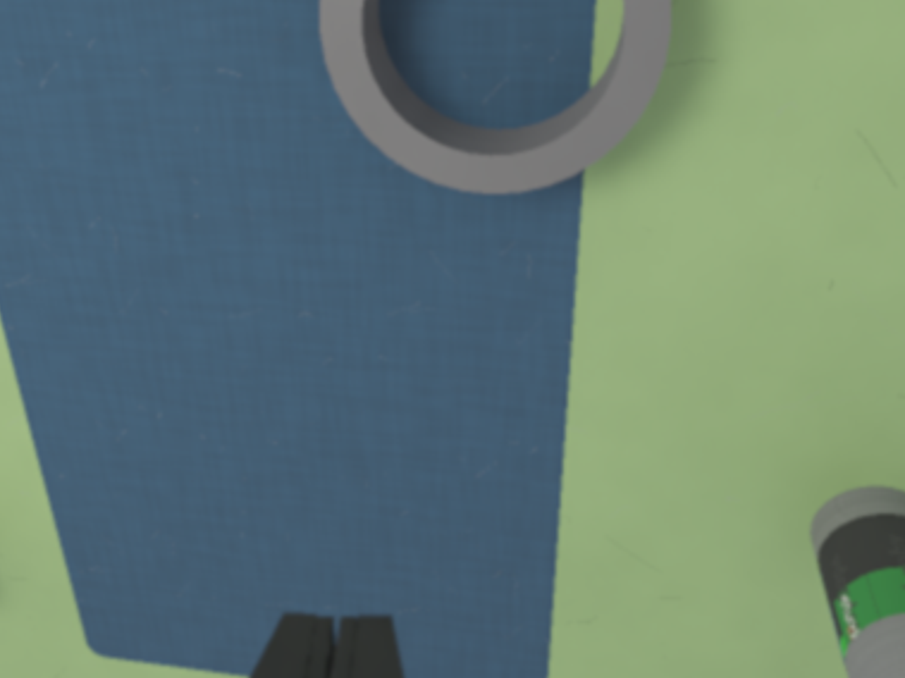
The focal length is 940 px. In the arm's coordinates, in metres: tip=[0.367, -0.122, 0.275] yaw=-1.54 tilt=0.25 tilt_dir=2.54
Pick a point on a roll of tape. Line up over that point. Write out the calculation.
Roll of tape: at (423, 125)
Going straight down, the gripper lands at: (502, 96)
Error right in the picture ≈ -0.023 m
Error up in the picture ≈ -0.005 m
Picture right, in the arm's axes = (cos(yaw), sin(yaw)) = (cos(-1.54), sin(-1.54)) = (0.031, -1.000)
Picture up, in the arm's axes = (-sin(yaw), cos(yaw)) = (1.000, 0.031)
Move = error right × picture right + error up × picture up = -0.023 × (0.031, -1.000) + (-0.005) × (1.000, 0.031) = (-0.006, 0.023) m
New position = tip + move = (0.367, -0.122) + (-0.006, 0.023) = (0.361, -0.099) m
Distance to move = √((-0.006)² + 0.023²) = 0.024 m
Lined up before moving (within 0.02 m)? 0.024 ≥ 0.02, so no
